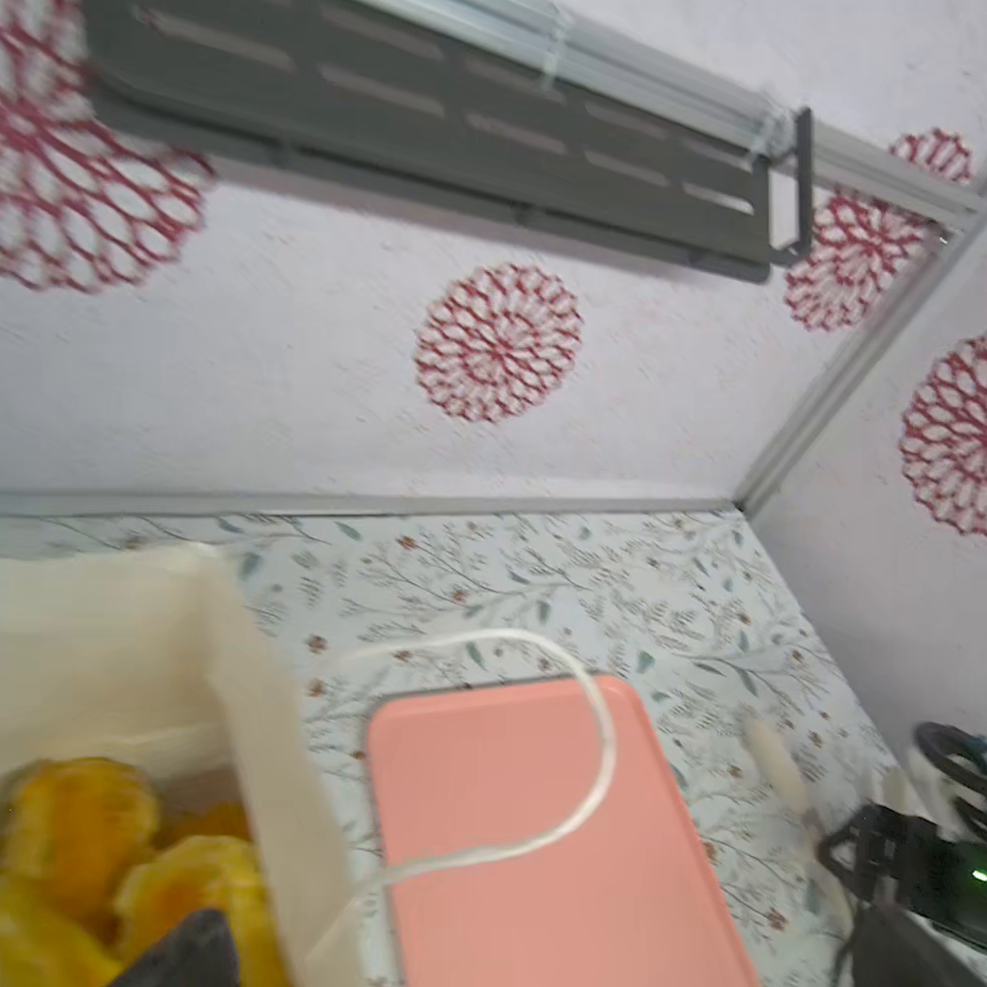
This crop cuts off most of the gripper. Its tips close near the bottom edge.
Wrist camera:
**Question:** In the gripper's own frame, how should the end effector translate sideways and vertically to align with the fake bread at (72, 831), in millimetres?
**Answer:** 225 millimetres to the left, 159 millimetres down

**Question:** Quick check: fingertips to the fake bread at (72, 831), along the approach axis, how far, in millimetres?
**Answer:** ~170 millimetres

